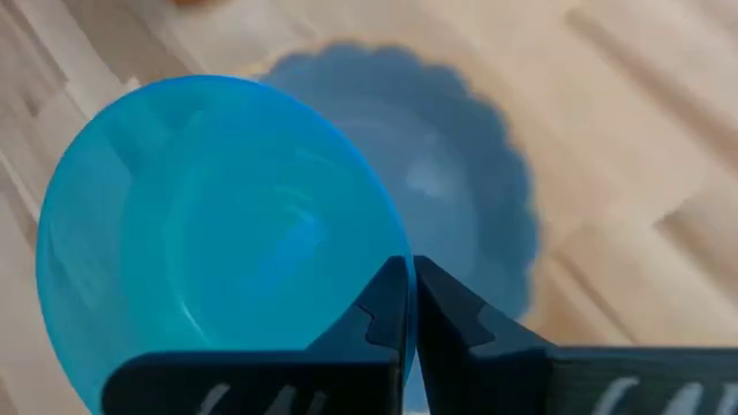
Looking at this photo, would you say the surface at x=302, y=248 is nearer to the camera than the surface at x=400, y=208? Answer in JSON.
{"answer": true}
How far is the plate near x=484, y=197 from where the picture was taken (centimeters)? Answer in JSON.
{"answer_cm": 21.3}
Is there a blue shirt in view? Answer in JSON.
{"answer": false}
